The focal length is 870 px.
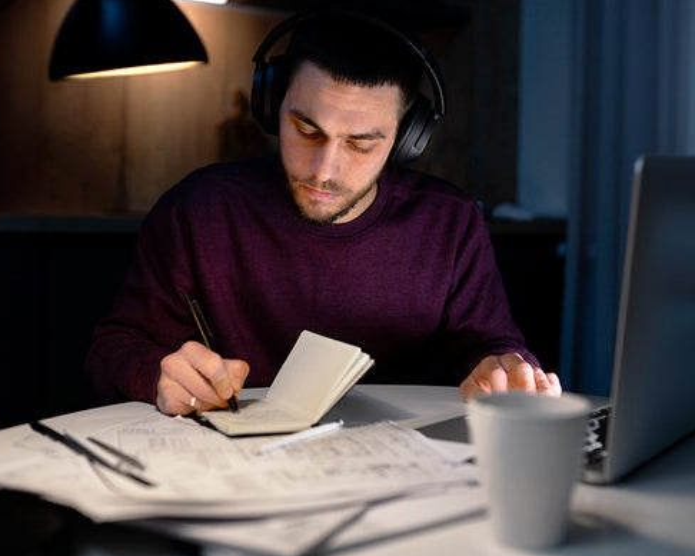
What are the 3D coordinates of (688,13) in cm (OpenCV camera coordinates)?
(99, -77, 259)

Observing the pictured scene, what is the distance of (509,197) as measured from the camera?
332 centimetres

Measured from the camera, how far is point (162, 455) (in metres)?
0.75

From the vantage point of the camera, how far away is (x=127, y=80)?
2.88 m

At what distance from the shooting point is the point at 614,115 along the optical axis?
2.81m

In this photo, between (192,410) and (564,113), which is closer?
(192,410)

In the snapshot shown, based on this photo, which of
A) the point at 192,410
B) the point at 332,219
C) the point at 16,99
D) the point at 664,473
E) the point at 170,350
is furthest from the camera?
the point at 16,99

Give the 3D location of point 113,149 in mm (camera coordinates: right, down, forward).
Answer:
(-773, -425, 2882)

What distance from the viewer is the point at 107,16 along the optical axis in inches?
63.9

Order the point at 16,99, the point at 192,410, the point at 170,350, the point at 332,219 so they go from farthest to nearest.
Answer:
the point at 16,99 → the point at 332,219 → the point at 170,350 → the point at 192,410

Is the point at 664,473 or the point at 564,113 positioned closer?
the point at 664,473

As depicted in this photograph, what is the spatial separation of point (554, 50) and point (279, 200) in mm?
2061

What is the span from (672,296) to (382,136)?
2.29 feet

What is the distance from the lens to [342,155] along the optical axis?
1.37m

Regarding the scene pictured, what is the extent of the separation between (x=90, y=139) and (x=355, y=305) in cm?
170

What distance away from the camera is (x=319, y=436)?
0.83 meters

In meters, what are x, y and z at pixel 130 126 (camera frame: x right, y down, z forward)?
(-0.72, -0.50, 2.90)

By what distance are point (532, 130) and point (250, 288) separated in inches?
82.9

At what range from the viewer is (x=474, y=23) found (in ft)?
10.6

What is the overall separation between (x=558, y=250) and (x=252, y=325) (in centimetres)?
184

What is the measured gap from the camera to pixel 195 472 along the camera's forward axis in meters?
0.69

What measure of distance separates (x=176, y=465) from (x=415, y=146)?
0.83 metres
